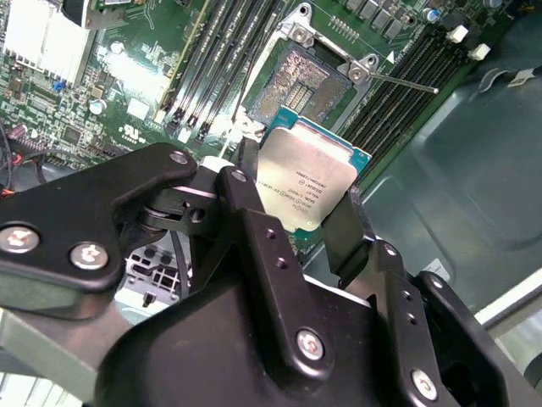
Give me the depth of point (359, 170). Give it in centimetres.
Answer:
15.0 centimetres
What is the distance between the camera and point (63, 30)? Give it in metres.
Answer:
0.206 metres
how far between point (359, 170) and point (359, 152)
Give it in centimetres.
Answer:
0.8 centimetres
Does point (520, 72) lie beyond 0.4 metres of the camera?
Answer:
nope
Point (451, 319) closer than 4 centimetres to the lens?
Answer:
nope
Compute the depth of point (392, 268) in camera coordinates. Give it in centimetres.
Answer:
11.1 centimetres
